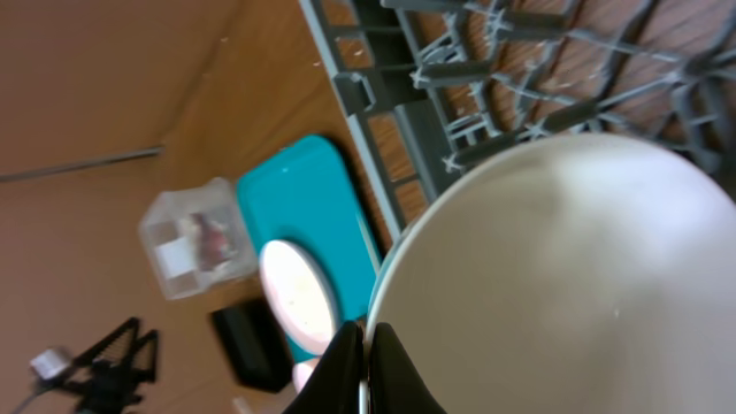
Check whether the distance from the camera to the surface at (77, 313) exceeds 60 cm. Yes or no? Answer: yes
